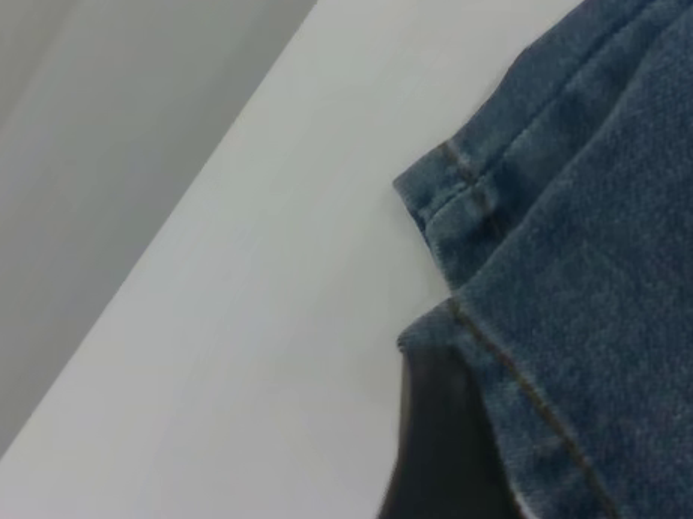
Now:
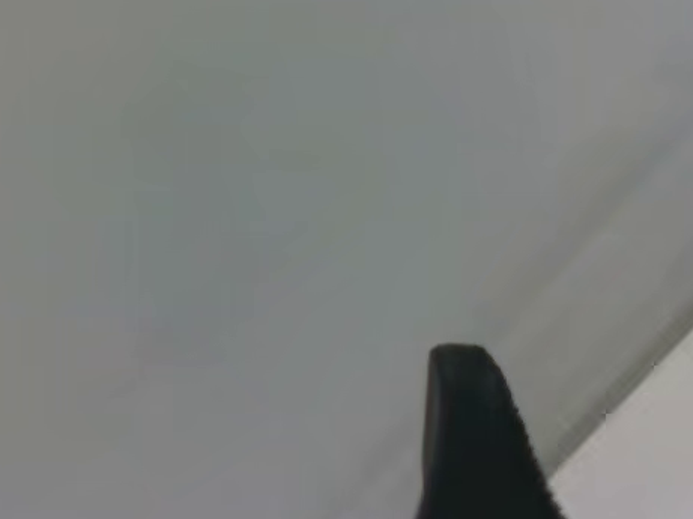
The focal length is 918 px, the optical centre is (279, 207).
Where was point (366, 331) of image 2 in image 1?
out of view
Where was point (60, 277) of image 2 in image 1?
out of view
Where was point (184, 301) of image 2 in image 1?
out of view
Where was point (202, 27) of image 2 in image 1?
out of view
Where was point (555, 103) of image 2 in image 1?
out of view
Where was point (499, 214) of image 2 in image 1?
out of view
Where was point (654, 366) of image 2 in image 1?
out of view
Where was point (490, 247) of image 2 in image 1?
out of view
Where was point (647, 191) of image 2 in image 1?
out of view
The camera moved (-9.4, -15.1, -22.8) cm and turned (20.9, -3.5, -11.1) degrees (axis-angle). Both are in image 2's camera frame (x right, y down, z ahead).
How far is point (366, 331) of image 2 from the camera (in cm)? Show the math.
In image 1: out of view, so can't triangulate
Estimated depth ≈ 40.5 cm
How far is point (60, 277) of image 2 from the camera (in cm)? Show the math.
In image 1: out of view, so can't triangulate
Estimated depth ≈ 31.7 cm
